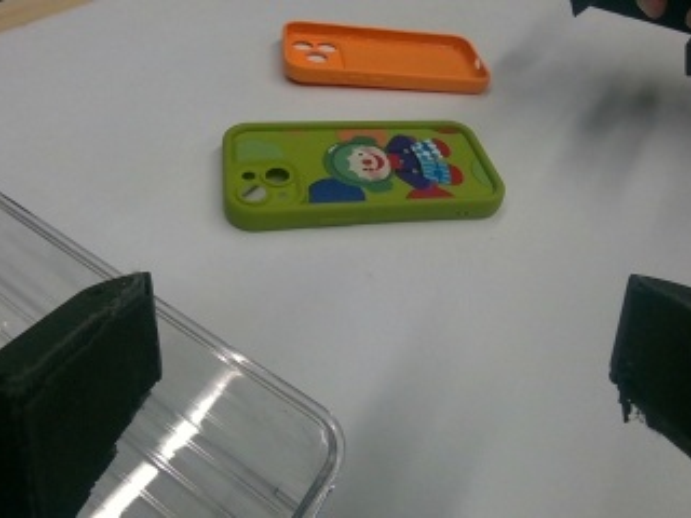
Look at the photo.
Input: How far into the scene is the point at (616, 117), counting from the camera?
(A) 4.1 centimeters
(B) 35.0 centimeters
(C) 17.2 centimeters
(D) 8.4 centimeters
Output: (B) 35.0 centimeters
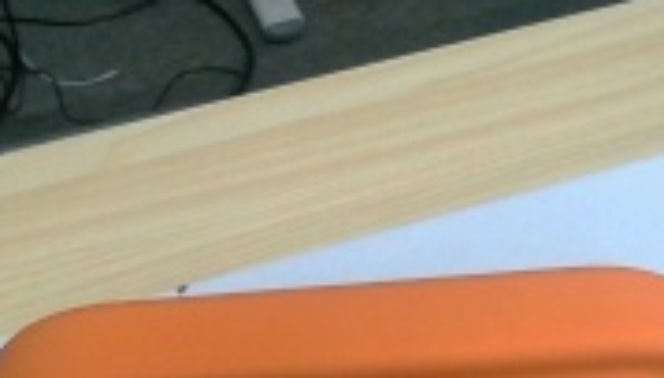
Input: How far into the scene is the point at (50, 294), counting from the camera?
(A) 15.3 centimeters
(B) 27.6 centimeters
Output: (B) 27.6 centimeters
